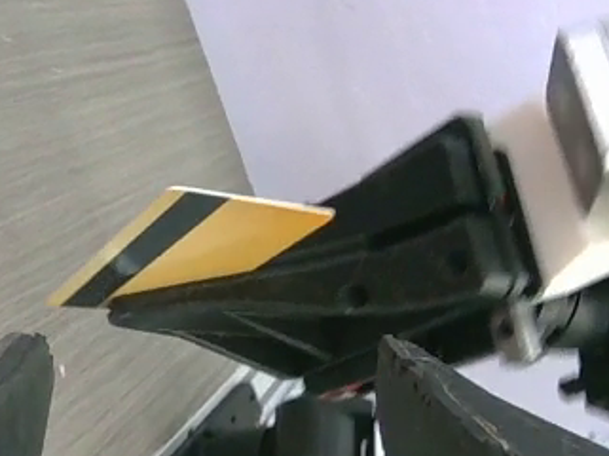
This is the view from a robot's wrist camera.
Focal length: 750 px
Is the arm lined up on the thin credit card at pixel (194,236), give or take 2 centimetres?
[A] No
[B] Yes
Answer: A
I want to know how far the thin credit card at pixel (194,236) is from the camera.
[A] 70.3 centimetres
[B] 11.8 centimetres
[C] 38.8 centimetres
[D] 21.4 centimetres
Answer: D
